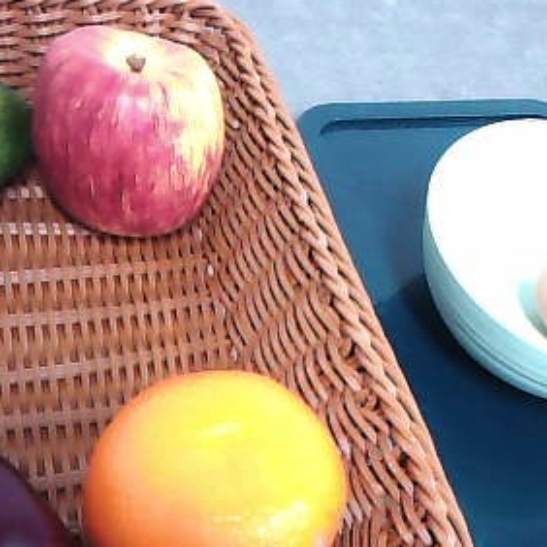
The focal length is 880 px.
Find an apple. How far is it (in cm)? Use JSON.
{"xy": [128, 123], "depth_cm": 30.7}
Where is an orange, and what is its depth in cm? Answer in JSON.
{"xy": [214, 487], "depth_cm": 24.1}
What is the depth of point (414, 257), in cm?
41.0
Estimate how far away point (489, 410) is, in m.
0.367
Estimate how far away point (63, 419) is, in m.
0.306
